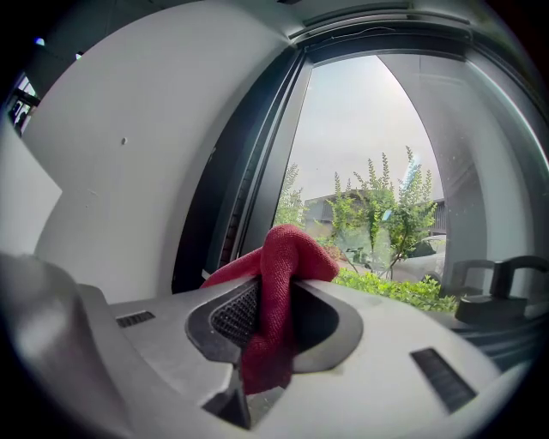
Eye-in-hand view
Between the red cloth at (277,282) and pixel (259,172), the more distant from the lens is pixel (259,172).
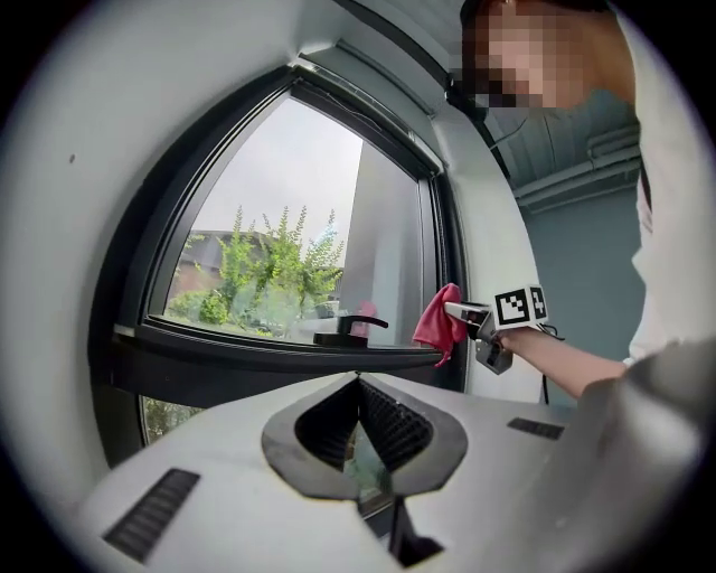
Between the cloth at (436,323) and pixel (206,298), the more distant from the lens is the cloth at (436,323).
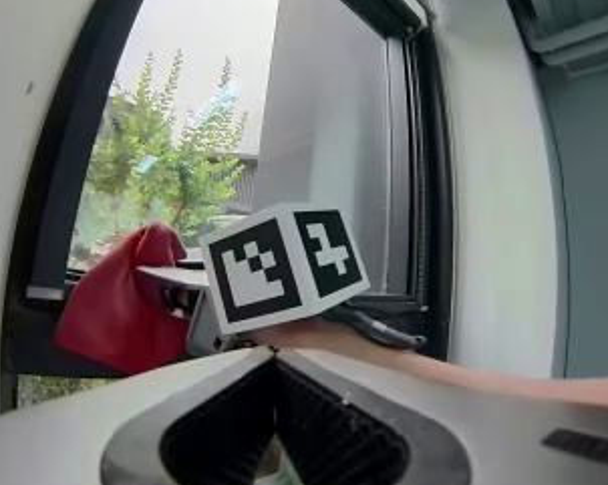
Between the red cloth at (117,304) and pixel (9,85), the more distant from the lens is the red cloth at (117,304).
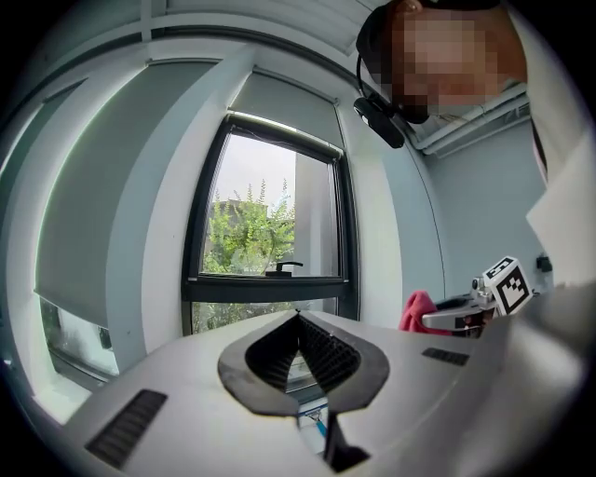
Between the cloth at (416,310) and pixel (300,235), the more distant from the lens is pixel (300,235).
